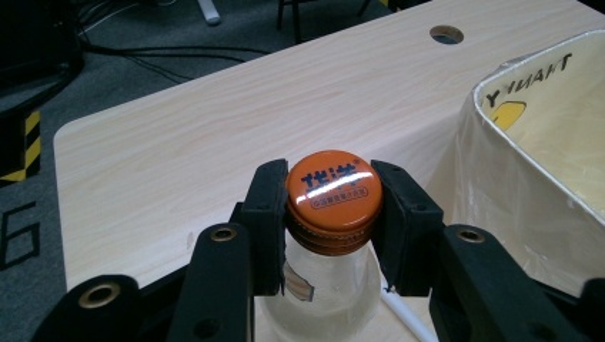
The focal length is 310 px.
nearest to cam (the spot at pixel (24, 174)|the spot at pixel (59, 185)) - the spot at pixel (59, 185)
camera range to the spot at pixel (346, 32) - 0.47 meters
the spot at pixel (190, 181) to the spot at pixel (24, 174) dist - 1.15 meters
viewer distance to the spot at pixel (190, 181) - 0.33 meters
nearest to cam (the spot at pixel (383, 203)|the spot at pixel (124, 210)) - the spot at pixel (383, 203)
